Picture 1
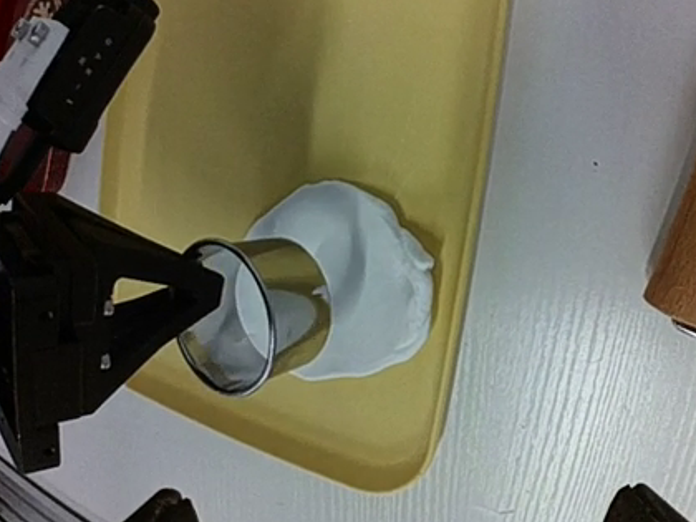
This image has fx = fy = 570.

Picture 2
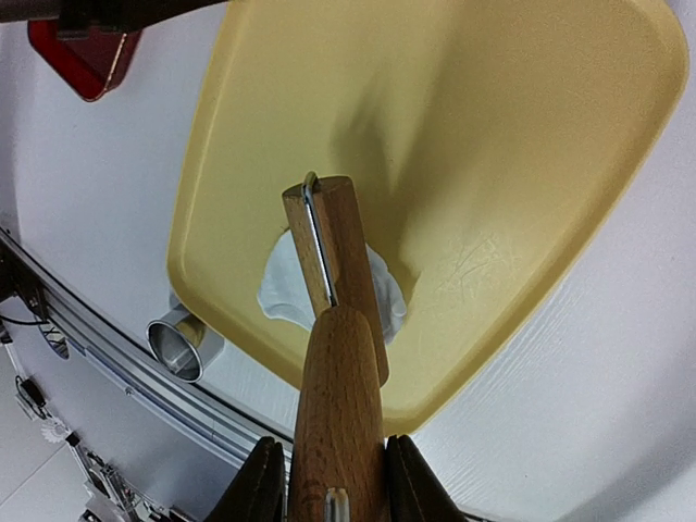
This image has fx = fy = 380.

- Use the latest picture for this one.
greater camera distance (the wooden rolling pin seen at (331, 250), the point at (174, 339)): The point at (174, 339)
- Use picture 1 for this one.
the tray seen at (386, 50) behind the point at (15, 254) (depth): 92 mm
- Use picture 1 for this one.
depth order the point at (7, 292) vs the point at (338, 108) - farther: The point at (338, 108)
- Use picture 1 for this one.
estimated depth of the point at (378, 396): 262 mm
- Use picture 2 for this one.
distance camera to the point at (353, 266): 153 mm
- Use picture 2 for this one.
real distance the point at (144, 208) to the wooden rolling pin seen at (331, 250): 206 mm
